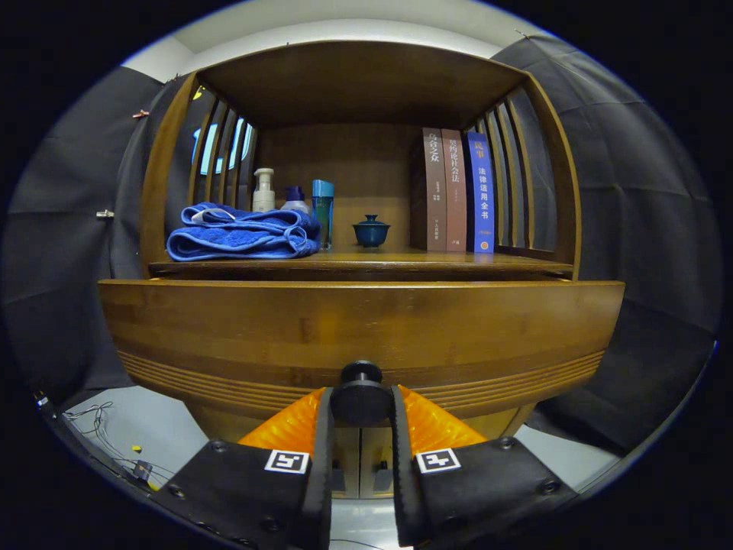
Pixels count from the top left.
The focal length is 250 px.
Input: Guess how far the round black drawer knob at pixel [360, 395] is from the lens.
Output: roughly 4.5in
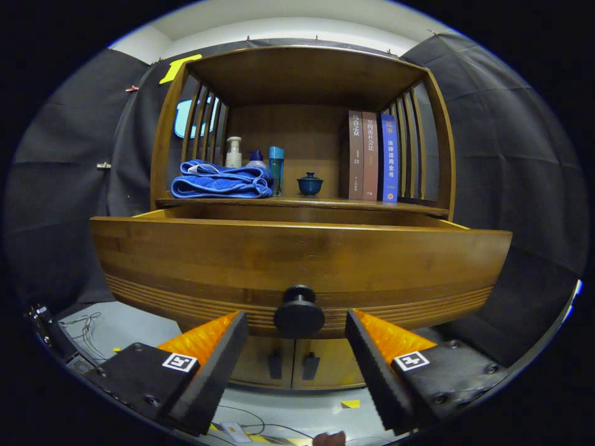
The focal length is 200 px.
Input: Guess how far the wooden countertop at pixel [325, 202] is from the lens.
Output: roughly 11.9in
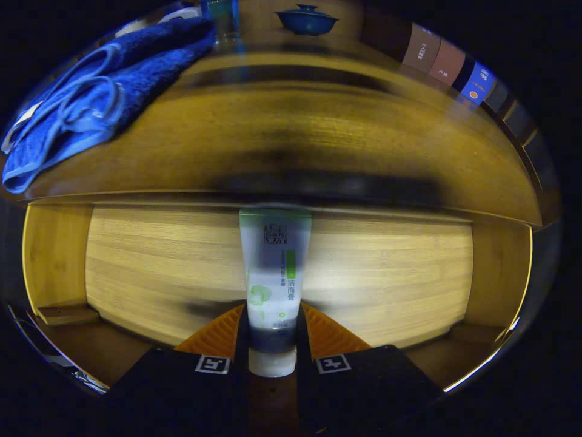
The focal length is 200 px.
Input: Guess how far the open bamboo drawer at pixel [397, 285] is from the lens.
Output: roughly 5.8in
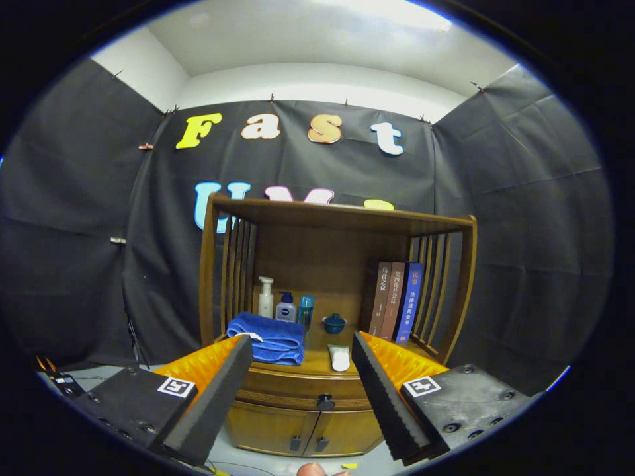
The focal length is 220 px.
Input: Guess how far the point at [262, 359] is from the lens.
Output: roughly 14.8in
